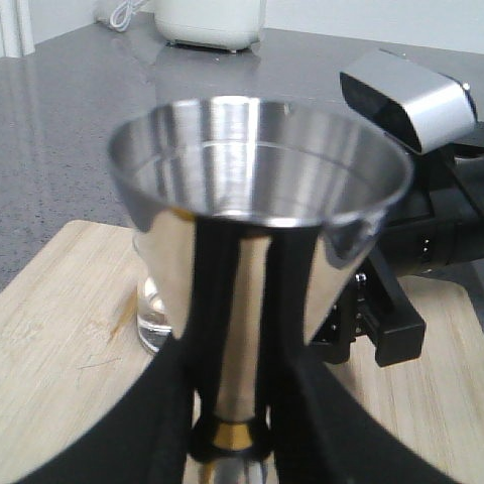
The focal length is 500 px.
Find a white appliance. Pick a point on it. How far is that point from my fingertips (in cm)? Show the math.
Where the fingertips would meet: pixel (234, 363), depth ≈ 11.6 cm
White appliance: pixel (212, 19), depth ≈ 91.6 cm
Ahead = object depth - fingertip depth = 91.6 - 11.6 = 80.0 cm
Right of the fingertips ≈ -4.4 cm
Down from the fingertips ≈ -40.3 cm
Total distance = √(ahead² + right² + down²) = √(80.0² + (-4.4)² + (-40.3)²) = 89.7 cm
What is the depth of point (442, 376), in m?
0.264
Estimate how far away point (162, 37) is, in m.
1.026
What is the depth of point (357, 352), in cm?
27.2
